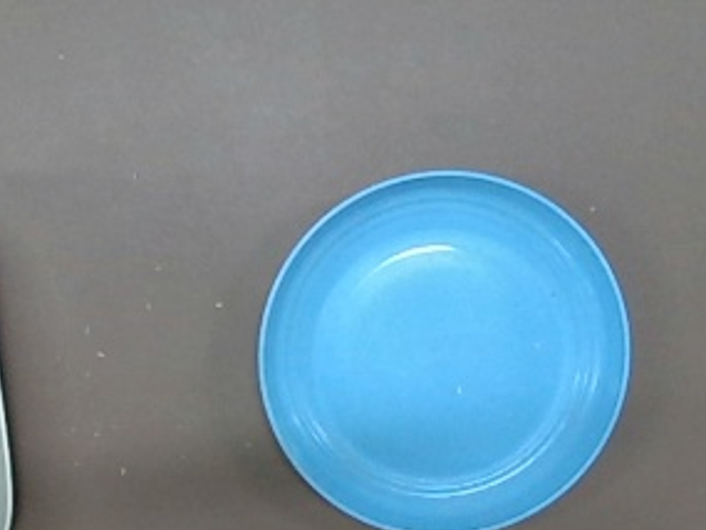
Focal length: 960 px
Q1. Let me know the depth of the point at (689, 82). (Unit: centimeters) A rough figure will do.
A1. 55 centimeters

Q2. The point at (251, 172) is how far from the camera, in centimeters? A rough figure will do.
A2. 54 centimeters

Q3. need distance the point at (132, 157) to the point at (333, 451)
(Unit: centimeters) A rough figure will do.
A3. 20 centimeters

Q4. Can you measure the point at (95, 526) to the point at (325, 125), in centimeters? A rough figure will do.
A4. 26 centimeters

